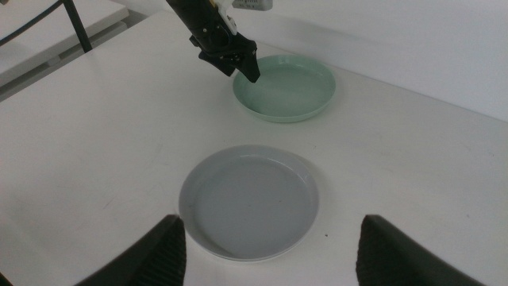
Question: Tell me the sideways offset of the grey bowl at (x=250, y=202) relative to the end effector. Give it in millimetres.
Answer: Left by 13 mm.

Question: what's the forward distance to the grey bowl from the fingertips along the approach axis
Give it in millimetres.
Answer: 329 mm.

